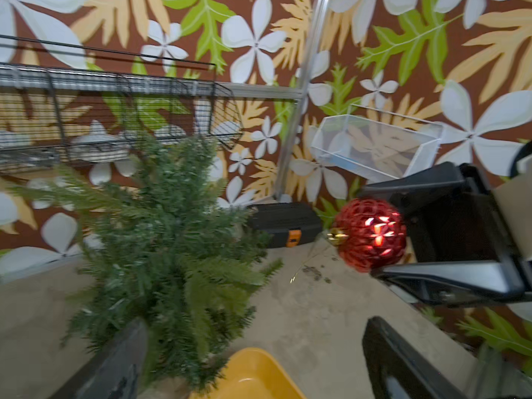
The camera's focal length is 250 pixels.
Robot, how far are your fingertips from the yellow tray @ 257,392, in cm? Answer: Looks like 44.5 cm.
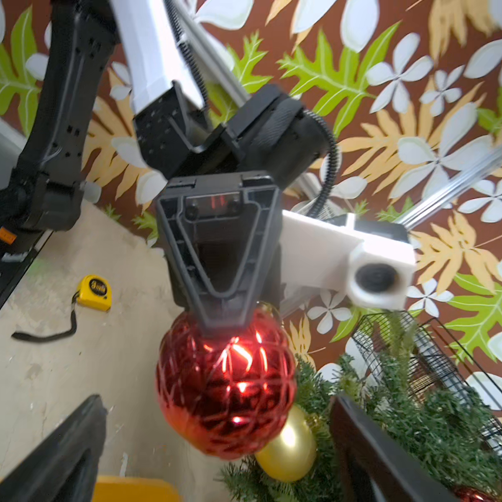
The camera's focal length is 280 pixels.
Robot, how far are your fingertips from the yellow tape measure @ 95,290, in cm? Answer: Looks like 44.9 cm.
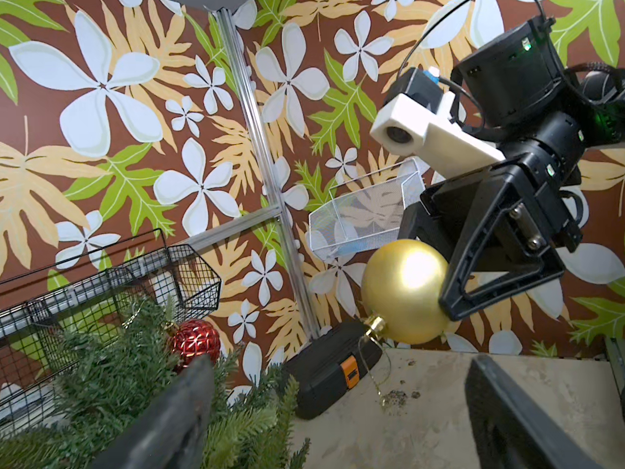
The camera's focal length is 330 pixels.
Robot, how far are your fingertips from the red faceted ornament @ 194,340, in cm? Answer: Looks like 28.0 cm.
